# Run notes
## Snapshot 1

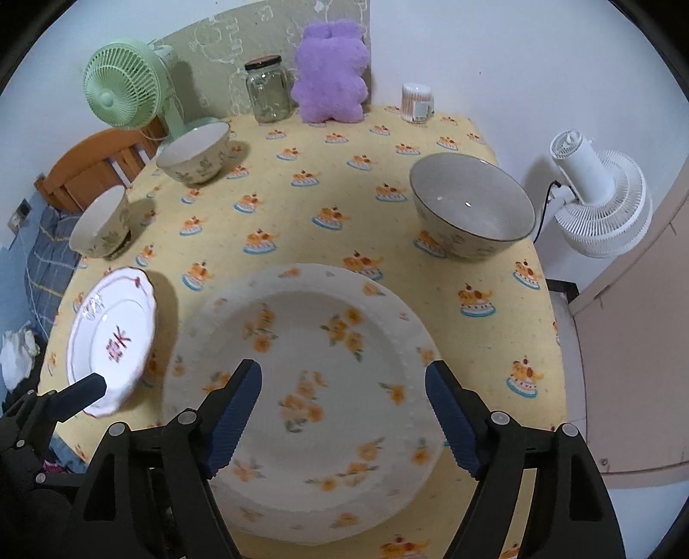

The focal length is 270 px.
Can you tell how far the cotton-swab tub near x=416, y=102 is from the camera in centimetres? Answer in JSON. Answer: {"answer_cm": 37.2}
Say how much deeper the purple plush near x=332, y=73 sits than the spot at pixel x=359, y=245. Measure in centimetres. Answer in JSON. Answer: {"answer_cm": 6.5}
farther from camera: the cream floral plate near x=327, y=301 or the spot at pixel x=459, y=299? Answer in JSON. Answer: {"answer": "spot at pixel x=459, y=299"}
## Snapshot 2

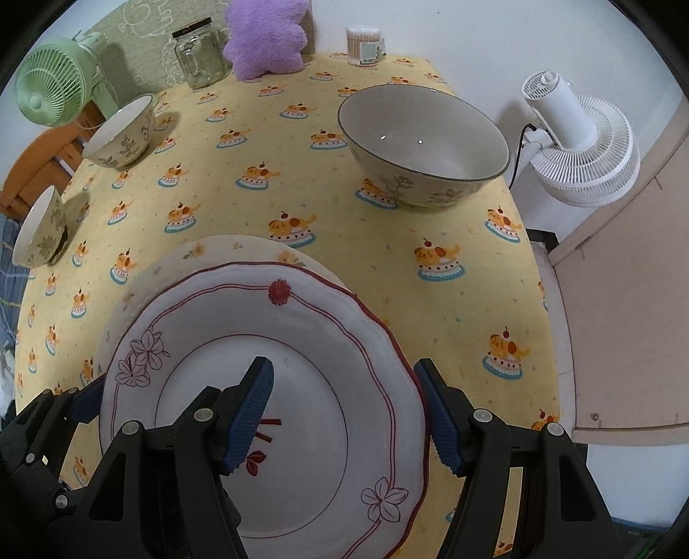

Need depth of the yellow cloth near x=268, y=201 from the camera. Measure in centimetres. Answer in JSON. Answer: {"answer_cm": 21.1}
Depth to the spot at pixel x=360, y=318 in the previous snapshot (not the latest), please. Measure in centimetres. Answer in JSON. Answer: {"answer_cm": 19.2}
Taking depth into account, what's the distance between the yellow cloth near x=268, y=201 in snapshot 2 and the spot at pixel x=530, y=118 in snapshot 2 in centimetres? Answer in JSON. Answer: {"answer_cm": 69.4}
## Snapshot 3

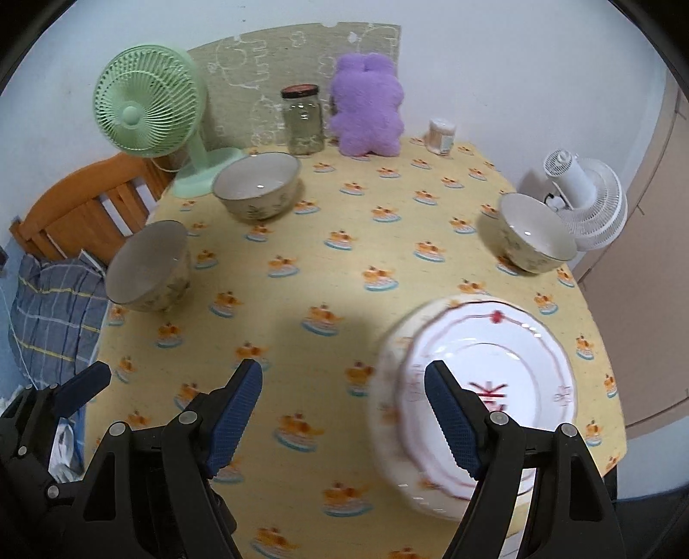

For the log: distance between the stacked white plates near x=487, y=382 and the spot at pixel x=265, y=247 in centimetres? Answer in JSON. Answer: {"answer_cm": 30.2}
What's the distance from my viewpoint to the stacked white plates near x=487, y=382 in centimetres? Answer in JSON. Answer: {"answer_cm": 20.6}
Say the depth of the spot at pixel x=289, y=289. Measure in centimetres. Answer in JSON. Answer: {"answer_cm": 29.7}
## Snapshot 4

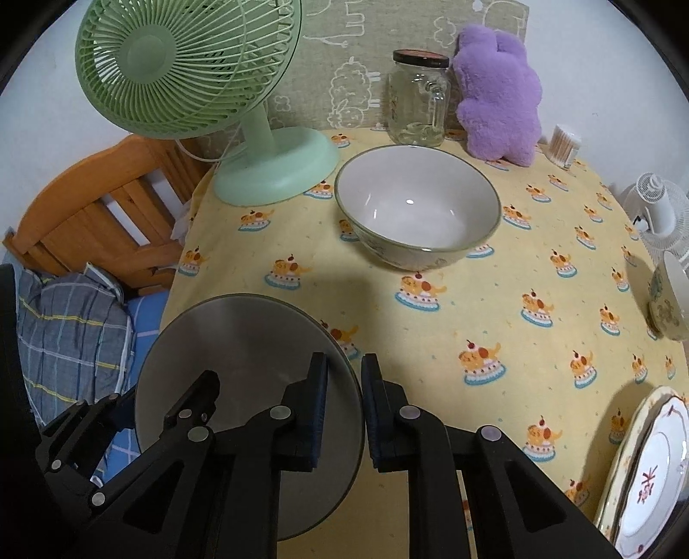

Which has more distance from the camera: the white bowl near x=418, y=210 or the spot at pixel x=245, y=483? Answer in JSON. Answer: {"answer": "white bowl near x=418, y=210"}
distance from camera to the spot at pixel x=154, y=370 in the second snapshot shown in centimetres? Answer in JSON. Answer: {"answer_cm": 12.2}
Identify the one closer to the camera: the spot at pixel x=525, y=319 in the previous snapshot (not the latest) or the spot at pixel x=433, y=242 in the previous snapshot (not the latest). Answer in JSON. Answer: {"answer": "spot at pixel x=525, y=319 in the previous snapshot (not the latest)"}
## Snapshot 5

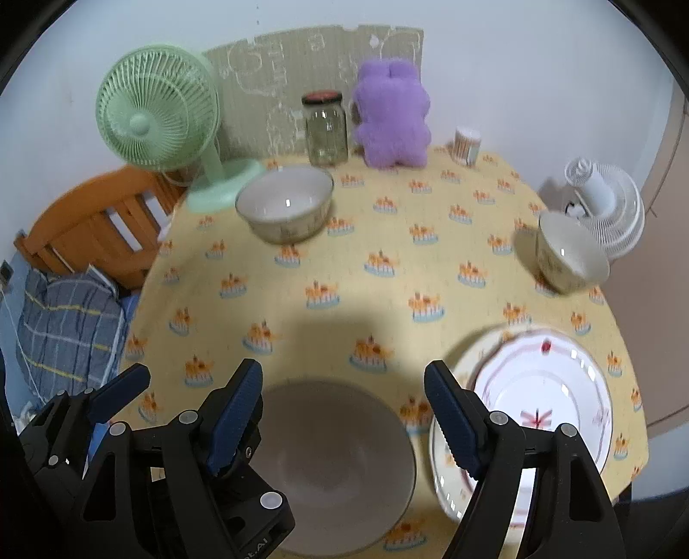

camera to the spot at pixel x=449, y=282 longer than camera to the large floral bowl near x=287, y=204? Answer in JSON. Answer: {"answer": false}
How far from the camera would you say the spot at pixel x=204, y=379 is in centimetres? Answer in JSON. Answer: {"answer_cm": 24.6}
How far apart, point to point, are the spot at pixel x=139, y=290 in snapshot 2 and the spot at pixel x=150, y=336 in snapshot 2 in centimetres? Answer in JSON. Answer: {"answer_cm": 4.2}
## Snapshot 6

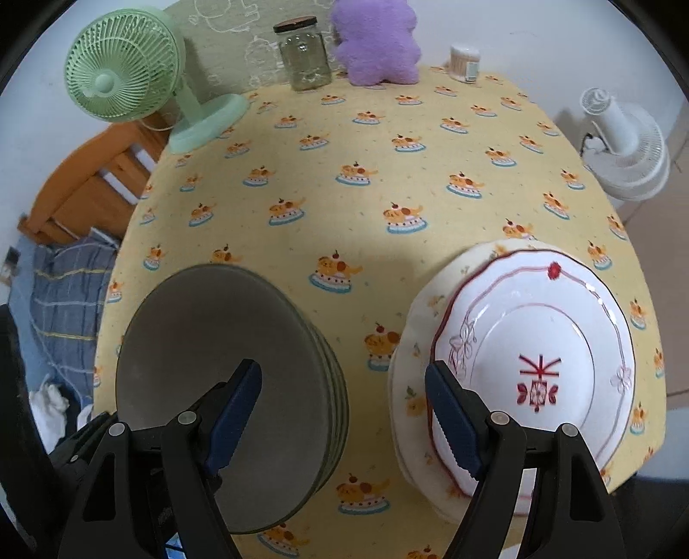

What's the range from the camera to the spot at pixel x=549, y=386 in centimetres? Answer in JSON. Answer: {"answer_cm": 13.7}
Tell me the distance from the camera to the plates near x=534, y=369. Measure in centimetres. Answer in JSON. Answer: {"answer_cm": 14.4}
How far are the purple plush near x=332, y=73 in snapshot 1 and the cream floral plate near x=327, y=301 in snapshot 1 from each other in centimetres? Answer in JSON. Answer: {"answer_cm": 40.2}
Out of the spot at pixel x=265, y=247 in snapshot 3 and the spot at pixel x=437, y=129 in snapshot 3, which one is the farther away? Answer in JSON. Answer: {"answer": "spot at pixel x=437, y=129 in snapshot 3"}
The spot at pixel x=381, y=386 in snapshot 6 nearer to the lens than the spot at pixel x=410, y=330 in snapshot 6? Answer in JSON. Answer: {"answer": false}
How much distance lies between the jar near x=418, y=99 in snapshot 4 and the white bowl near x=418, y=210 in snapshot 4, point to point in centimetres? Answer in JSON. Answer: {"answer_cm": 16.7}
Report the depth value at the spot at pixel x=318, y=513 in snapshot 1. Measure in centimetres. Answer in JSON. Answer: {"answer_cm": 12.7}
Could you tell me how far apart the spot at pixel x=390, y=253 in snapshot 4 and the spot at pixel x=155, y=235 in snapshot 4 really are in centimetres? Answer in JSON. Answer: {"answer_cm": 58.5}
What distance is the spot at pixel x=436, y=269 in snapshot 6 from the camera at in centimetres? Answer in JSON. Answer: {"answer_cm": 20.8}
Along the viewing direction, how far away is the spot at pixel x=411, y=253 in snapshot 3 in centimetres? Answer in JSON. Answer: {"answer_cm": 32.4}
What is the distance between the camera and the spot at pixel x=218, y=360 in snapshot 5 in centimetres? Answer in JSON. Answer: {"answer_cm": 25.8}
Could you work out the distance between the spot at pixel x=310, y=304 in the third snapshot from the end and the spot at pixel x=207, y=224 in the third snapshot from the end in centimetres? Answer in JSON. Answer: {"answer_cm": 17.1}
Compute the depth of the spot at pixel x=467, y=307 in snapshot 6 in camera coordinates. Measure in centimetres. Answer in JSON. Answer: {"answer_cm": 14.5}
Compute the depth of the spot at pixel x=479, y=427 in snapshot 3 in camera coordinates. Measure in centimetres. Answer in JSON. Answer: {"answer_cm": 6.8}
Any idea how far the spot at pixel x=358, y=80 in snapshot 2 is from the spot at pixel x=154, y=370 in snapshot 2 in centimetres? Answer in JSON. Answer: {"answer_cm": 41.4}
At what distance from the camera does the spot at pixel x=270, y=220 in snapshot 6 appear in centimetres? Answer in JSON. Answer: {"answer_cm": 25.3}
